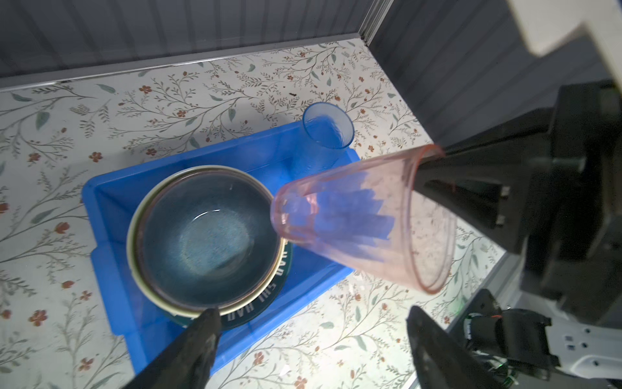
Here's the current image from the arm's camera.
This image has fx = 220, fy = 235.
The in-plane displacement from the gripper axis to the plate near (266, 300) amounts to 6.1 centimeters to the left and 17.7 centimeters down.
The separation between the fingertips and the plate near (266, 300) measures 24.3 centimeters.
